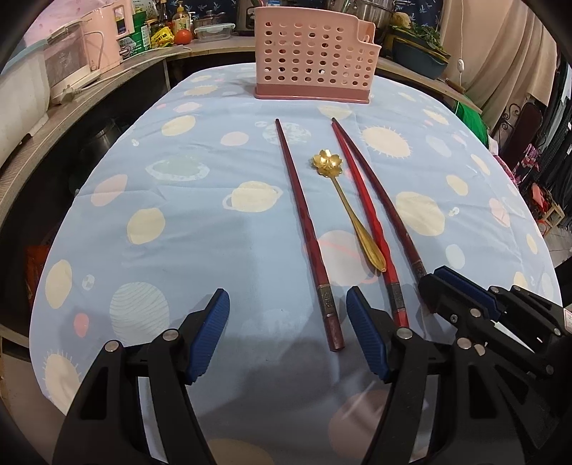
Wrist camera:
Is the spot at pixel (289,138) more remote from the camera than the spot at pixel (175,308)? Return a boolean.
True

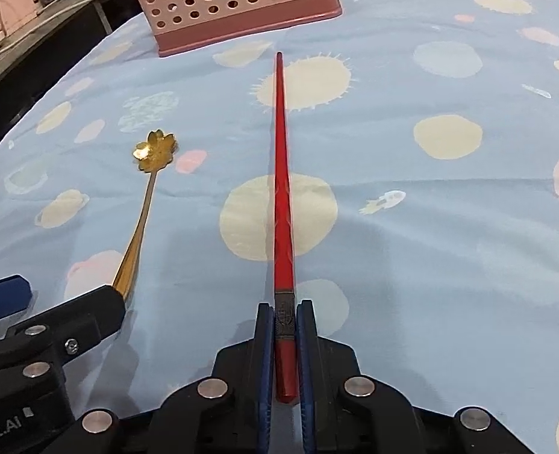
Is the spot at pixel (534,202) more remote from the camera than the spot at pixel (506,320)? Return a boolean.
True

